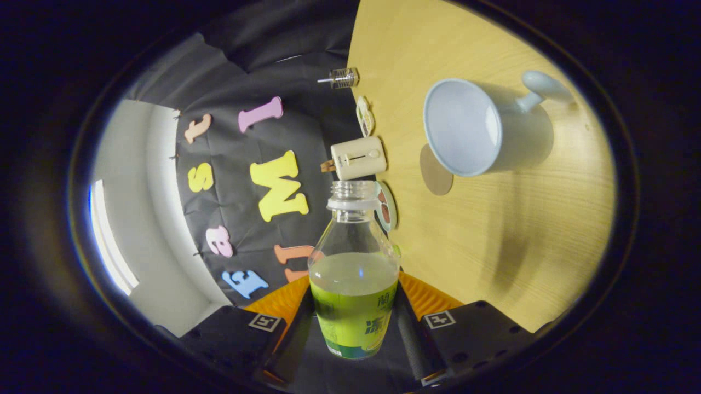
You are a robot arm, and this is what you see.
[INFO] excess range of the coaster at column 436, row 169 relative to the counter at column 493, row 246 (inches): 4.2
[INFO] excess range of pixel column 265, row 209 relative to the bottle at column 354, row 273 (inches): 30.5
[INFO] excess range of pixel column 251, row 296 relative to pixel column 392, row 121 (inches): 22.4
